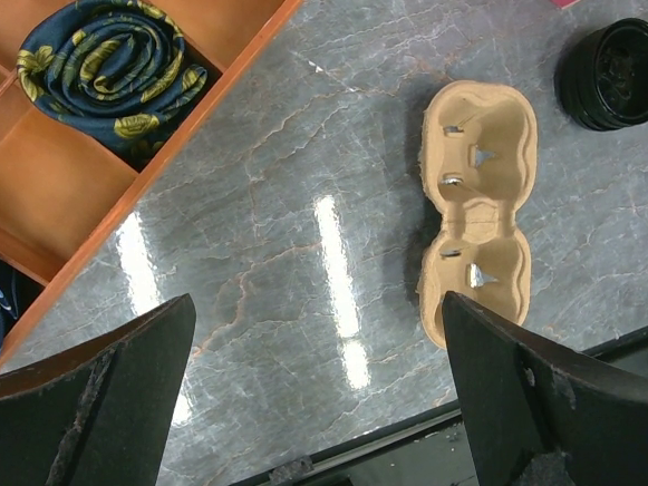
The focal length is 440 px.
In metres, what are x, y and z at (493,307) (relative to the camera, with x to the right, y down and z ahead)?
(0.152, 0.057, 0.390)

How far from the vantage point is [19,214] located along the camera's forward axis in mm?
286

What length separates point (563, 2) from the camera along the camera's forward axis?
1.300 ft

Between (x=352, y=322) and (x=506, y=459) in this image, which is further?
(x=352, y=322)

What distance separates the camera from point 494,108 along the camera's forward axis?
13.99 inches

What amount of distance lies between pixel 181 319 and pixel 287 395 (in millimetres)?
253

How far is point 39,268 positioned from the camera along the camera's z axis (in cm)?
26.8

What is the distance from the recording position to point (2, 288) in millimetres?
252

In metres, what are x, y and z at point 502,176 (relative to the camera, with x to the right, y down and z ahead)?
(0.152, -0.057, 0.373)

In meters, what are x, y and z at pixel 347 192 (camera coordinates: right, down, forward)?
(0.019, -0.042, 0.361)

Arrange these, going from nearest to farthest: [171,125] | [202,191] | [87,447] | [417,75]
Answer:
1. [87,447]
2. [171,125]
3. [202,191]
4. [417,75]

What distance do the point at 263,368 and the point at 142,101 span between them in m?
0.22

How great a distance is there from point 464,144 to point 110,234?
0.978ft

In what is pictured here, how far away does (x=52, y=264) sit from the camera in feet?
0.95

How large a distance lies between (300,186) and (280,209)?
0.94 inches

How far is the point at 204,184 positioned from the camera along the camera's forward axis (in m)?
0.33

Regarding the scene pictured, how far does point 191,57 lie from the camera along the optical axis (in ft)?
0.90

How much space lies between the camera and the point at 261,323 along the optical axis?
1.150 ft

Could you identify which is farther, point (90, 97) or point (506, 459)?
point (90, 97)

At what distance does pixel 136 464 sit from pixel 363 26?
13.49 inches

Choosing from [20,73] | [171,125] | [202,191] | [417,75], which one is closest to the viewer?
[20,73]

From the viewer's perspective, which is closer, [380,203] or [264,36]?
[264,36]

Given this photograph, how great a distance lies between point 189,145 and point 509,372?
28.1cm
